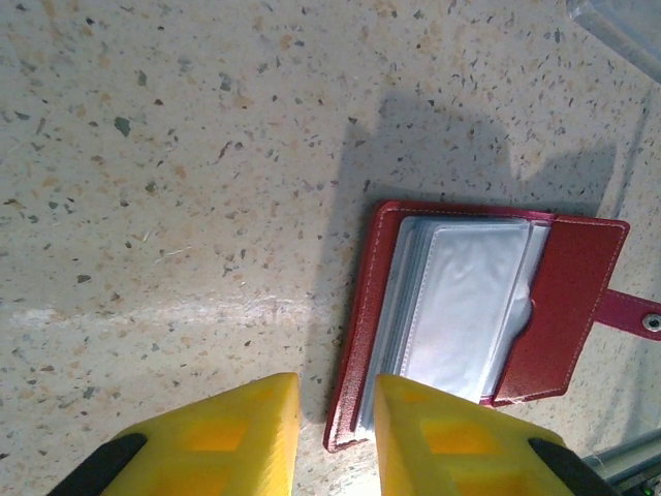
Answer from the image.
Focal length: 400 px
the red wallet at pixel (572,297) offset from the gripper tips along pointing direction (mm) = 106
the red wallet at pixel (572,297) left-right offset relative to the gripper (mm) = 121 to the right
